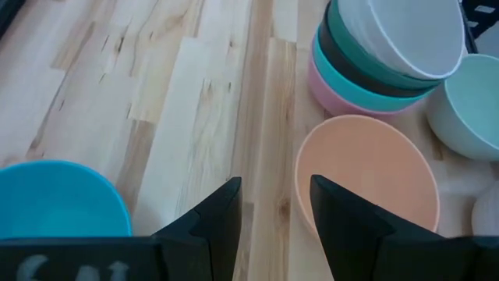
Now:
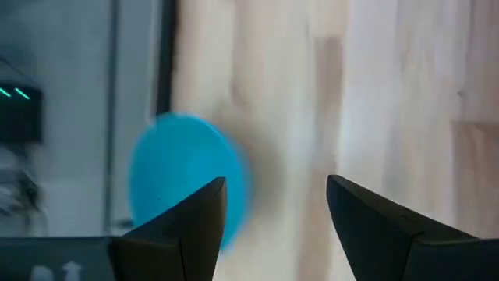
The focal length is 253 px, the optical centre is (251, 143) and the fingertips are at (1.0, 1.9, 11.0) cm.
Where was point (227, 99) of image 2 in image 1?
[19, 156]
